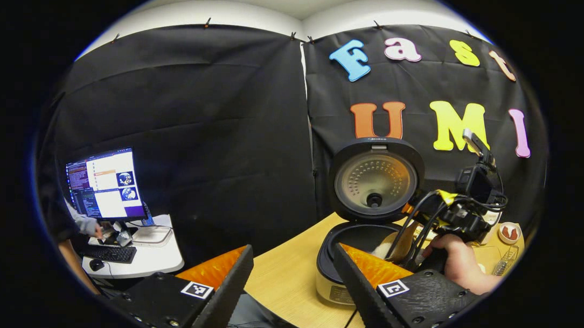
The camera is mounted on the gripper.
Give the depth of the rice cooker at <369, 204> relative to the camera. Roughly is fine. 39 cm
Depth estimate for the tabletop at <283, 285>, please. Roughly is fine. 35 cm
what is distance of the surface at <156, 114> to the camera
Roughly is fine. 58 cm
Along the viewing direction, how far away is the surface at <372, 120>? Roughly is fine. 83 cm
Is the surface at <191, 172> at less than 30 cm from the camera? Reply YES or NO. NO
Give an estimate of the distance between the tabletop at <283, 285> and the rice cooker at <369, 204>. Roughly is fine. 34 cm
